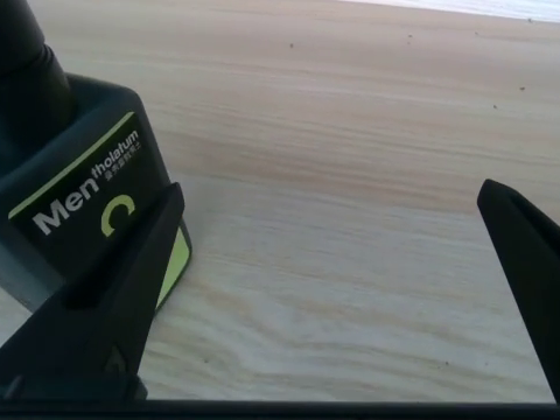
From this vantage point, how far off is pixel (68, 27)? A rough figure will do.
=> 35 centimeters.
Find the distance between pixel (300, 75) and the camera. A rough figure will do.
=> 29 centimeters.
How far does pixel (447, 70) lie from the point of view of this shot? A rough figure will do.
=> 29 centimeters.
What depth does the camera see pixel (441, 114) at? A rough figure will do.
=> 25 centimeters.
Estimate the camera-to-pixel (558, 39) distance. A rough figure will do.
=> 32 centimeters.
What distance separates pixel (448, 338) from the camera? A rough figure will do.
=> 15 centimeters.
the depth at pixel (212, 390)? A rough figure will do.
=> 15 centimeters.
